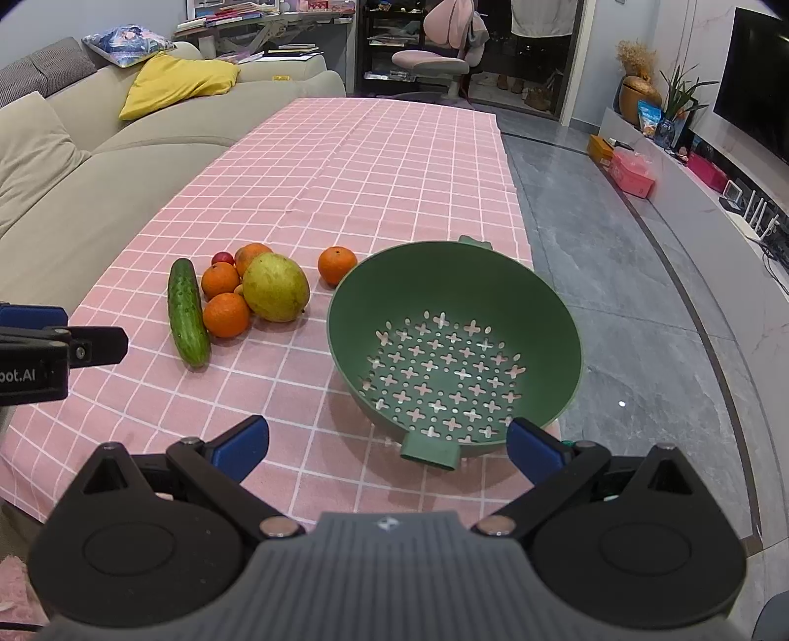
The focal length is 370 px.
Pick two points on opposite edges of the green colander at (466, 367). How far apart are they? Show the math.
Actual span ≈ 19.3 cm
Edges: (407, 244), (503, 444)
Span in pixels = sqrt((503 - 407)^2 + (444 - 244)^2) = 222 px
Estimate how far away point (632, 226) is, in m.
1.398
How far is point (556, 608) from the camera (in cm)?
3.5
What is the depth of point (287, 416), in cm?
29.9
